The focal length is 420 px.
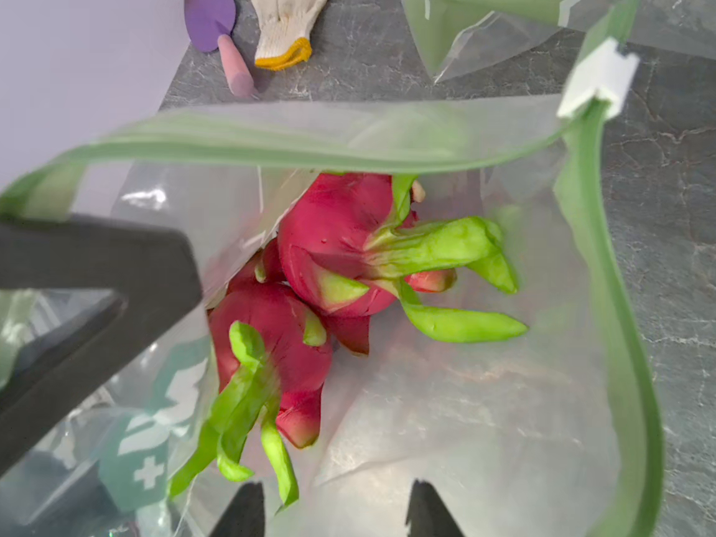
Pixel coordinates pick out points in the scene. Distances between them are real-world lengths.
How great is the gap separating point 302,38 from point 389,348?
289 millimetres

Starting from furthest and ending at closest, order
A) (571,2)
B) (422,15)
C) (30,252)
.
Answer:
(422,15), (571,2), (30,252)

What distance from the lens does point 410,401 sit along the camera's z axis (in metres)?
0.322

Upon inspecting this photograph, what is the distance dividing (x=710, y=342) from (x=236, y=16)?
0.527 m

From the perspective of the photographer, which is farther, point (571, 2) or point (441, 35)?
point (441, 35)

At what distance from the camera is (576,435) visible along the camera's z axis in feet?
0.897

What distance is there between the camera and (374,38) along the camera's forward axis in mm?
395

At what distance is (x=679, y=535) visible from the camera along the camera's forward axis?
0.245 m

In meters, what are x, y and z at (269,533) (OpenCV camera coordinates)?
(-0.078, 0.215, 0.357)

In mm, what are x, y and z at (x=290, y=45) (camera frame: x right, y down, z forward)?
(-69, -209, 419)

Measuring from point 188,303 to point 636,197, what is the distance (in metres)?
0.294

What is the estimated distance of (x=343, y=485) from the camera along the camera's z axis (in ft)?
1.098

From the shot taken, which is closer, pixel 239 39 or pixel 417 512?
pixel 417 512

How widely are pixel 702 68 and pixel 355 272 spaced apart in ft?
0.817

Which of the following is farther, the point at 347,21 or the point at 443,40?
the point at 347,21

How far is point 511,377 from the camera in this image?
29.6 centimetres

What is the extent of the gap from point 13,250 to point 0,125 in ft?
1.766

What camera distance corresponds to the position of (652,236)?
27.4cm

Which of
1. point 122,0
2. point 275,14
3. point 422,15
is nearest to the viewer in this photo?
point 422,15

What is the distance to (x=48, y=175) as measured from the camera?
7.1cm

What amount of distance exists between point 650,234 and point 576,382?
0.323ft

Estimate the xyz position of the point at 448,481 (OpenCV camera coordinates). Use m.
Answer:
(0.064, 0.141, 0.301)

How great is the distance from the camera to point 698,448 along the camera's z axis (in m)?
0.248
